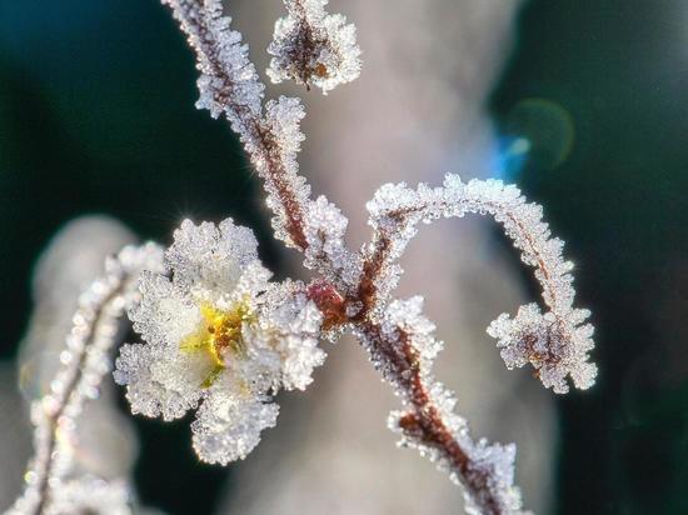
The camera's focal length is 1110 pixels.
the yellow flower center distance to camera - 6.9 centimeters
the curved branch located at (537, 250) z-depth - 6.4 centimeters
